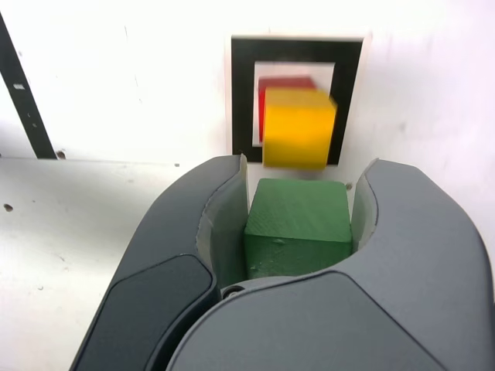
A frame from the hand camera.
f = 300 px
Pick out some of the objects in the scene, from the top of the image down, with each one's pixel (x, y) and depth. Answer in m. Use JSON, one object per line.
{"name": "red block", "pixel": [295, 82], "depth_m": 0.229}
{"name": "yellow block", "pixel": [299, 123], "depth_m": 0.175}

